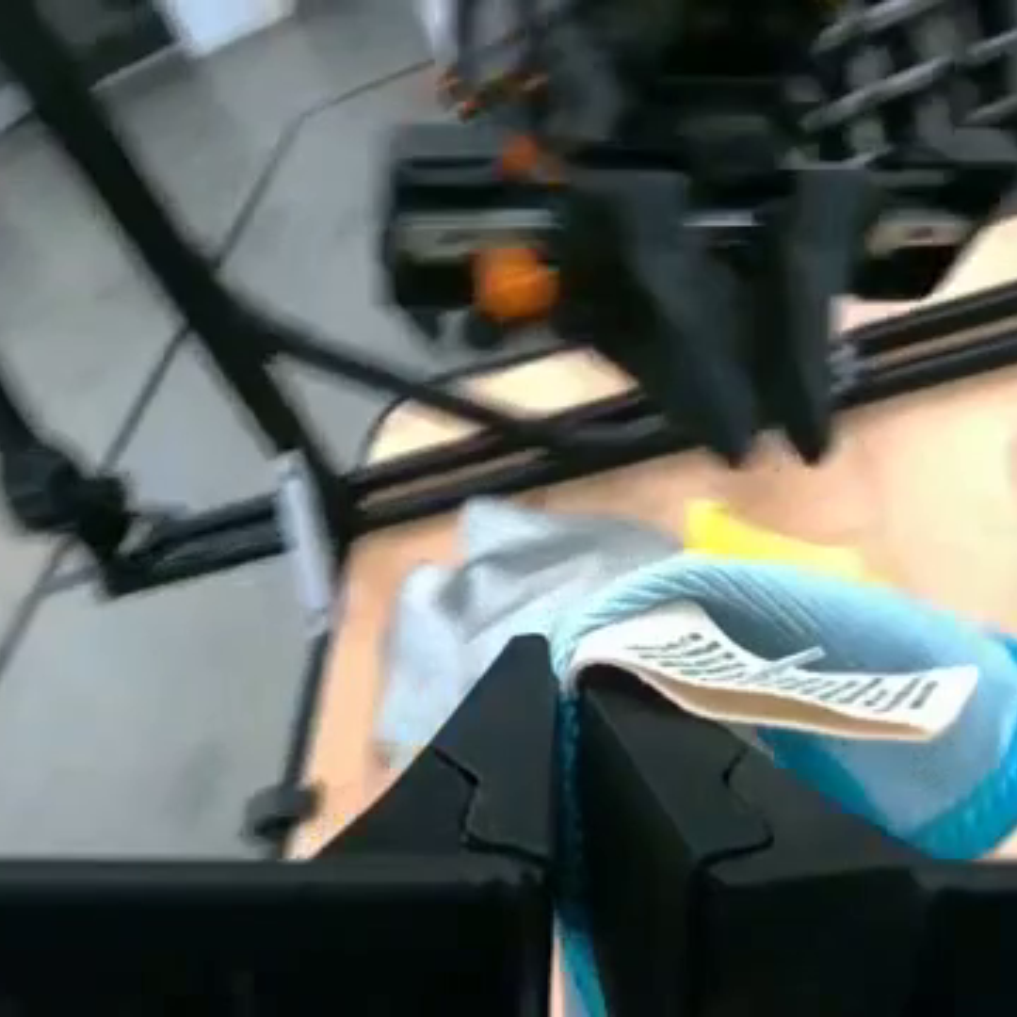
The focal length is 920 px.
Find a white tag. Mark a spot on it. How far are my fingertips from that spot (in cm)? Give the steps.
Where the fingertips would meet: pixel (550, 669), depth ≈ 10.9 cm
White tag: pixel (735, 687), depth ≈ 8.9 cm
Forward = object depth - fingertip depth = 8.9 - 10.9 = -2.0 cm
Right of the fingertips ≈ 1.6 cm
Down from the fingertips ≈ -0.2 cm
Distance = √(forward² + right² + down²) = √((-2.0)² + 1.6² + (-0.2)²) = 2.6 cm
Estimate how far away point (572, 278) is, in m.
0.246
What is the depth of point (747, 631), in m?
0.106
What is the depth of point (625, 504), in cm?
72.1
